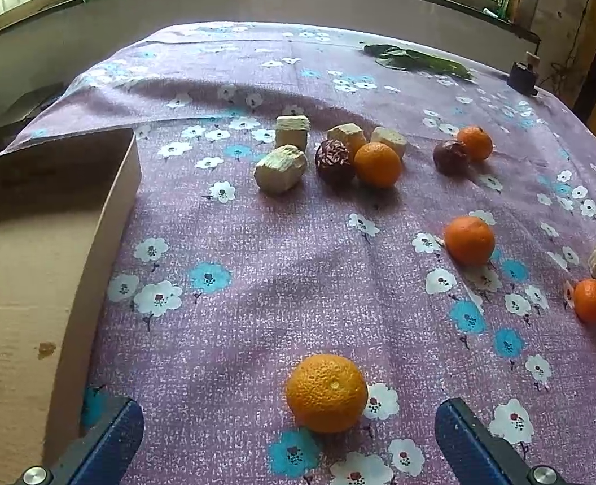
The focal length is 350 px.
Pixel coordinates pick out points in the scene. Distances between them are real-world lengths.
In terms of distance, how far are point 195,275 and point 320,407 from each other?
10.4 cm

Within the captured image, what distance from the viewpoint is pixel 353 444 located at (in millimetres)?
130

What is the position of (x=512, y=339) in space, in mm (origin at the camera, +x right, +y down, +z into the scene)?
(129, 53, 173)

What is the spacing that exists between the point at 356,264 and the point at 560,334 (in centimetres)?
14.8

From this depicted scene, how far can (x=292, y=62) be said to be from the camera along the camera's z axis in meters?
0.446

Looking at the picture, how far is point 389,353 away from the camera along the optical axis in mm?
159

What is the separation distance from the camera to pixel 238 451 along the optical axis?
124 millimetres

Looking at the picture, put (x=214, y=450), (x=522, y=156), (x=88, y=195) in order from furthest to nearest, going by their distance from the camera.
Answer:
(x=522, y=156)
(x=88, y=195)
(x=214, y=450)

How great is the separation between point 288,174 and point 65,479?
204 millimetres

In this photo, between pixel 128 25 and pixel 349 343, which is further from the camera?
pixel 128 25

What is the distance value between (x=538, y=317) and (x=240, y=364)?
189mm

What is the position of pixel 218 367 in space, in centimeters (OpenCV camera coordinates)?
(-3.7, 5.7, 14.8)

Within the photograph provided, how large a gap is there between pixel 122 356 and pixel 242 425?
0.069 meters

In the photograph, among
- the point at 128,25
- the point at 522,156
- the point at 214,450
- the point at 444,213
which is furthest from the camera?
the point at 128,25

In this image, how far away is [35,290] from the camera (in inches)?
6.21

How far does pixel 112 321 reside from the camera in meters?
0.160

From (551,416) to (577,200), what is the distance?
0.848 ft

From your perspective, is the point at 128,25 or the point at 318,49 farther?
the point at 128,25

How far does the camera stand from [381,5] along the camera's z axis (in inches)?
40.95

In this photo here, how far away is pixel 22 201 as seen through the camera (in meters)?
0.207

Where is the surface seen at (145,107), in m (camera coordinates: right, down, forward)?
(-0.161, -0.153, 0.333)

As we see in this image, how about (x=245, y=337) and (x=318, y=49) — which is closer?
(x=245, y=337)

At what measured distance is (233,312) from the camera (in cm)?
16.9
